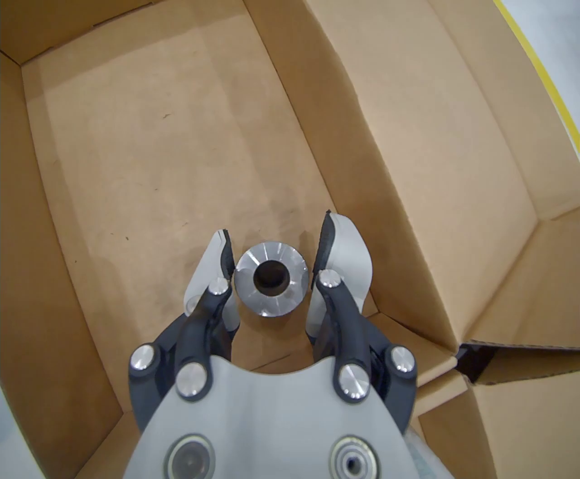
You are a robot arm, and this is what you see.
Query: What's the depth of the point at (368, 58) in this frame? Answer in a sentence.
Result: It's about 11.2 centimeters away.
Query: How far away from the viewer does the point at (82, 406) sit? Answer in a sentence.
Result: The depth is 12.3 centimeters.
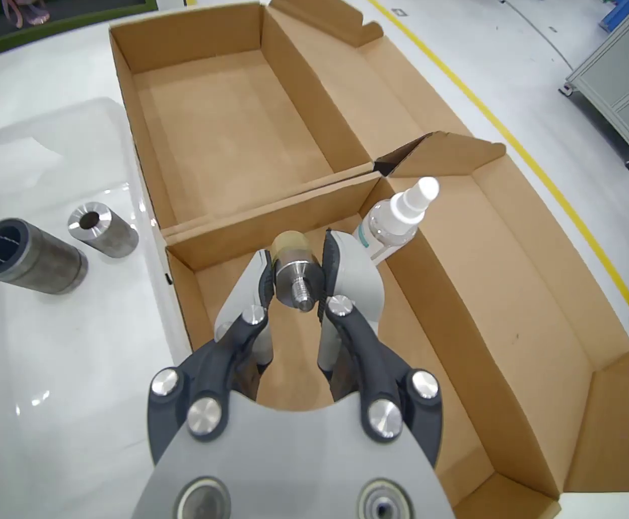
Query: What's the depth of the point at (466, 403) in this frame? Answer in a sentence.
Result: It's about 24.1 centimeters away.
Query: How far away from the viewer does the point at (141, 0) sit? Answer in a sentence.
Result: The depth is 63.0 centimeters.
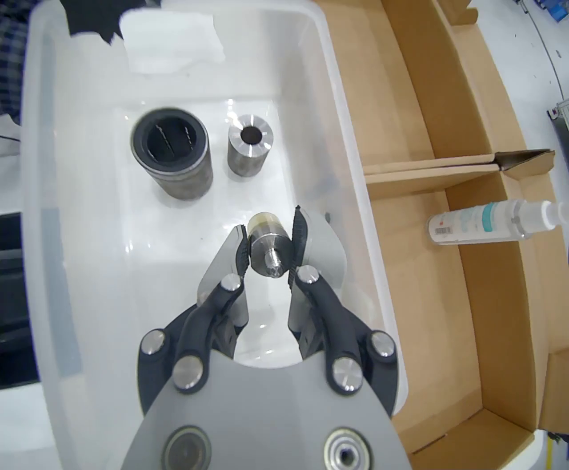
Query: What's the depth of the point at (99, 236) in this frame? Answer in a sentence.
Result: It's about 18.8 centimeters away.
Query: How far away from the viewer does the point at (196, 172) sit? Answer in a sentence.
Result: The depth is 15.8 centimeters.
